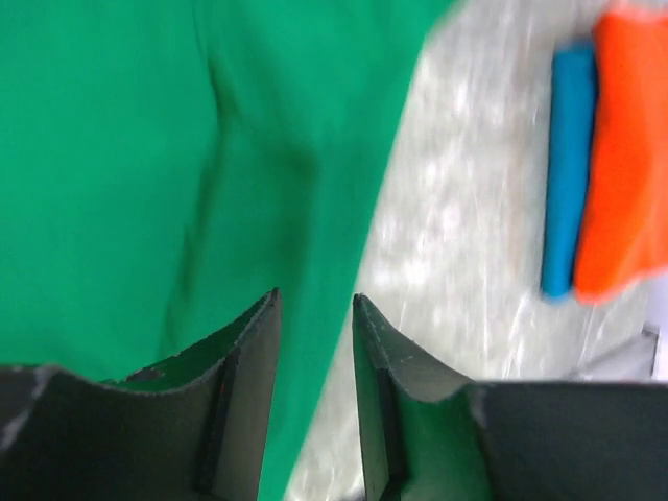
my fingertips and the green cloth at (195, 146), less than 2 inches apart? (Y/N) N.
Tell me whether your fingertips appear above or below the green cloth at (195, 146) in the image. Below.
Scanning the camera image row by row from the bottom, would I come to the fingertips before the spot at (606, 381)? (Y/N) N.
